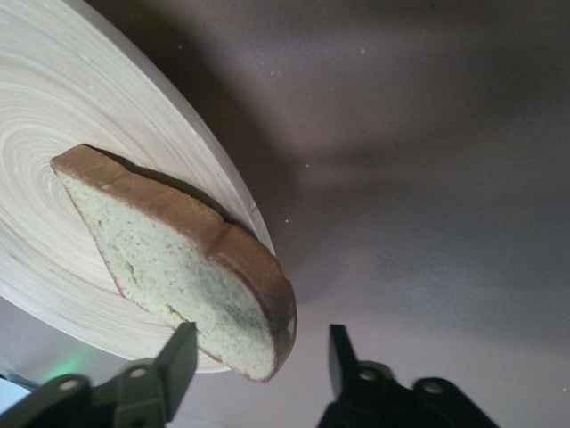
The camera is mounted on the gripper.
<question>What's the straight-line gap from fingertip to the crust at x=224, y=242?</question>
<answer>about 55 mm</answer>
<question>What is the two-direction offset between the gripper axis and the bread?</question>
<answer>35 mm left, 38 mm up</answer>
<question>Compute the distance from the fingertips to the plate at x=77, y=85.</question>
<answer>about 145 mm</answer>
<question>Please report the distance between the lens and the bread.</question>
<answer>about 157 mm</answer>
